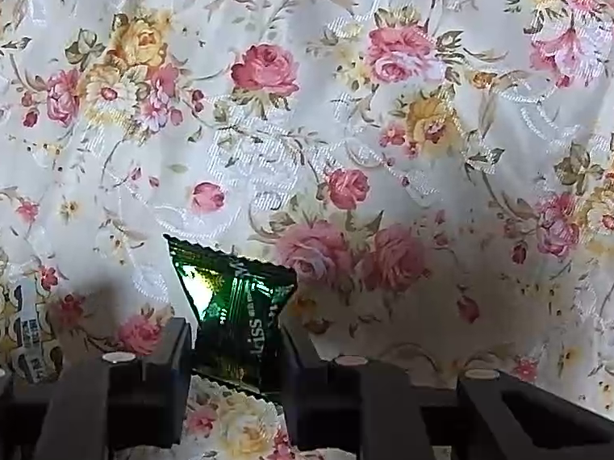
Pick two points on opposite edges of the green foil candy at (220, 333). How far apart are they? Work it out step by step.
Real size ≈ 3.1 cm
Opposite edges: (214, 380), (232, 255)
Apparent size = sqrt((232 - 214)^2 + (380 - 255)^2) = 126 px
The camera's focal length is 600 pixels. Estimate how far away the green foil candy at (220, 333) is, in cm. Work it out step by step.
Distance = focal length * real size / apparent size = 600 * 3.1 / 126 = 14.8 cm
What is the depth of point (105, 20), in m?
0.260
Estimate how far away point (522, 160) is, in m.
0.218
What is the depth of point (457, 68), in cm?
22.7
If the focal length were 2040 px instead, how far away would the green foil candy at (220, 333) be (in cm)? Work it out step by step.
Distance = focal length * real size / apparent size = 2040 * 3.1 / 126 = 50.2 cm
